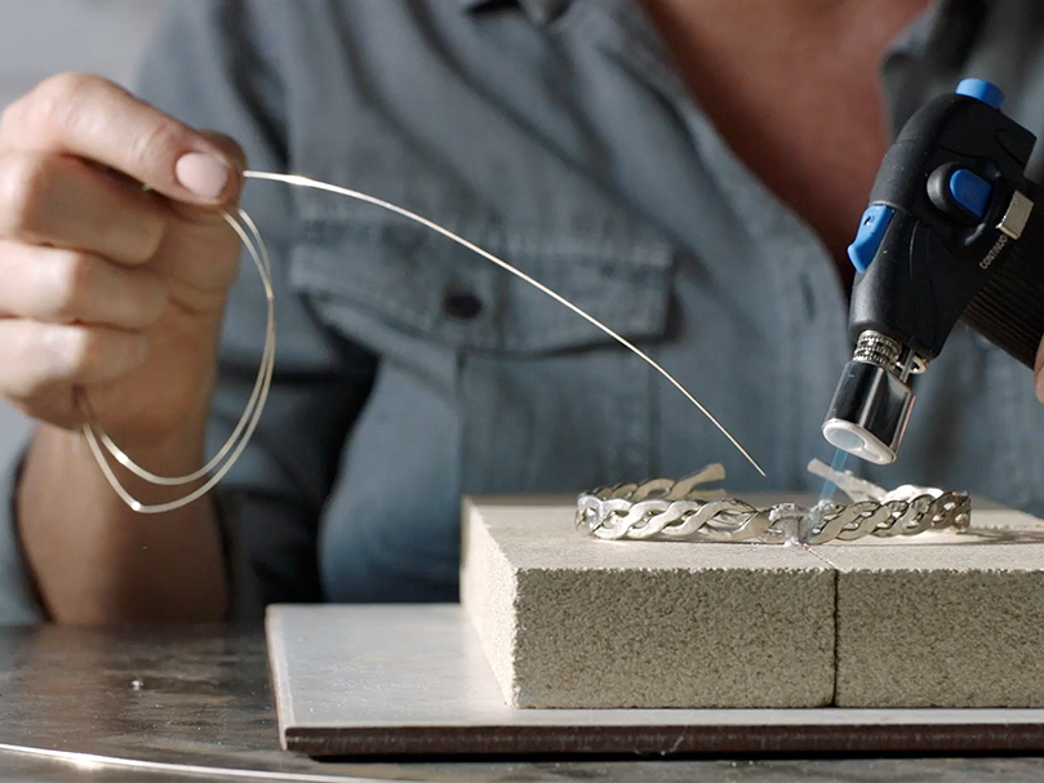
How long is it, the shirt pocket flap?
Answer:
0.102m
Looking at the shirt pocket at (500, 343), how wide is it?
Answer:
0.102m
Determine the length of the silver chain bracelet.
Answer:
0.072m
